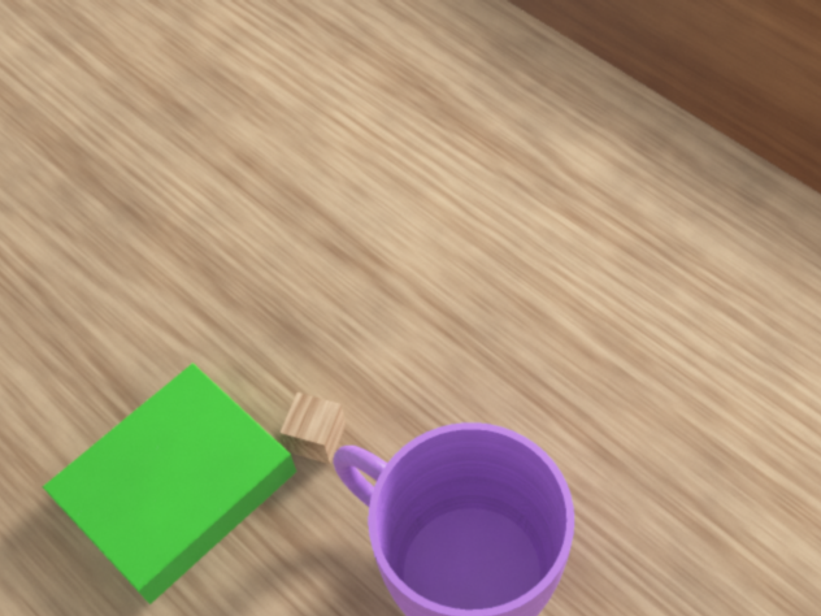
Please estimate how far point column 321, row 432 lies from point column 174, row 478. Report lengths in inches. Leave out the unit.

3

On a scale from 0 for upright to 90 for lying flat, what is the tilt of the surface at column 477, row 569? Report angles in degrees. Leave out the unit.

90

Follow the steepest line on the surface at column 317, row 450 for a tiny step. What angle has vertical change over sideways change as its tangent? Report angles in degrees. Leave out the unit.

90

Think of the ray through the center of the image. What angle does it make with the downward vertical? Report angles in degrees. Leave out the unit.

32

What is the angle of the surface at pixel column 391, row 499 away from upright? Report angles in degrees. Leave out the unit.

2

